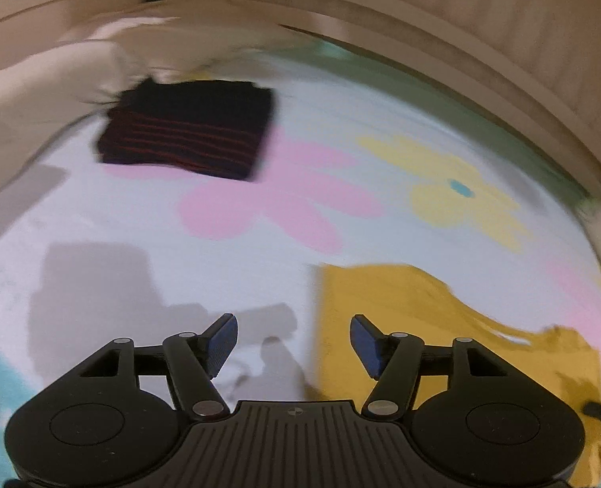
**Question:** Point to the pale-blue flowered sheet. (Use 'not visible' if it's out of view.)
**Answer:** (258, 274)

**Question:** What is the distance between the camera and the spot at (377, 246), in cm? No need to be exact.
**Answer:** 28 cm

